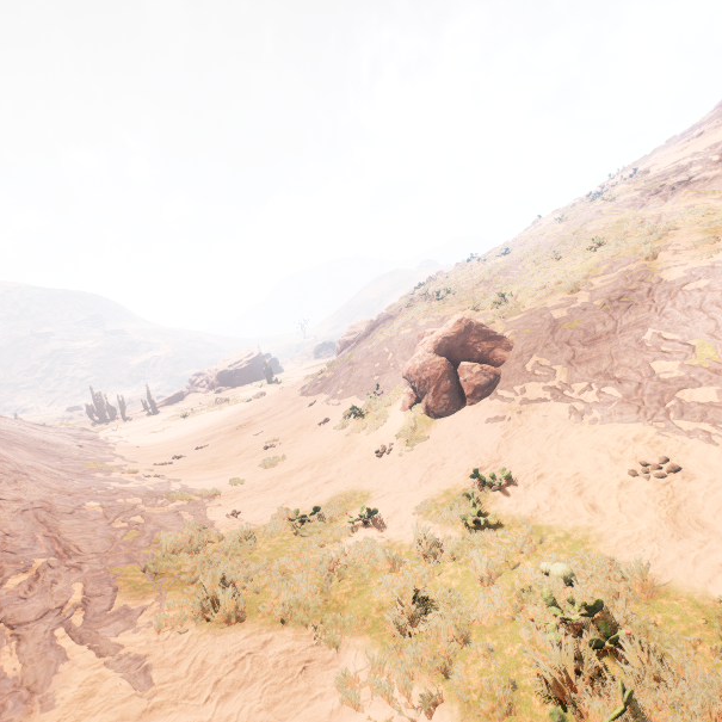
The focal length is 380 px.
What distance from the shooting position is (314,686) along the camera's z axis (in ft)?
14.4

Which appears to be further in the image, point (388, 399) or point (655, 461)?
point (388, 399)

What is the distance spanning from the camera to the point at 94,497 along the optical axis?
29.3 ft

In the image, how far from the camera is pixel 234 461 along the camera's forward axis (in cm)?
1576

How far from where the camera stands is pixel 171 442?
24.4 m

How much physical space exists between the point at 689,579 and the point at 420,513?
14.0ft

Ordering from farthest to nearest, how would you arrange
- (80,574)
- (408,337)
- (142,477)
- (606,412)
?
1. (408,337)
2. (142,477)
3. (606,412)
4. (80,574)

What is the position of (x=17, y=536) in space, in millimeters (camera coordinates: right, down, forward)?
(-5754, 2945, 6406)

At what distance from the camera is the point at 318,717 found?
13.3 feet

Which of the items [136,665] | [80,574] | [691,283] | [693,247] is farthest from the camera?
[693,247]

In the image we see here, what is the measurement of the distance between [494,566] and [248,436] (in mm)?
16409

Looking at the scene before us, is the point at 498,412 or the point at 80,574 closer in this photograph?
the point at 80,574

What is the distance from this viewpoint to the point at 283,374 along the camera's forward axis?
6031cm

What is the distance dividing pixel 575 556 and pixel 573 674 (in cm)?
202

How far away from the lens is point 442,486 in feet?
28.9

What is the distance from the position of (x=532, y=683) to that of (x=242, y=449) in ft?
50.5

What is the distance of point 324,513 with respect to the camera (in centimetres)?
895

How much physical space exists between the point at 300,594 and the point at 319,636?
0.86 m

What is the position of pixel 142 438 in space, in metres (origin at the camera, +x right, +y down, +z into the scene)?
(-15.69, 5.61, 27.45)

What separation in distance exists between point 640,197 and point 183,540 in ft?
77.5

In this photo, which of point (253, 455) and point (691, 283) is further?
point (253, 455)

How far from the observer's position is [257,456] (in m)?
15.7

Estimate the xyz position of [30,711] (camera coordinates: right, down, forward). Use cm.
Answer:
(-347, 369, 403)
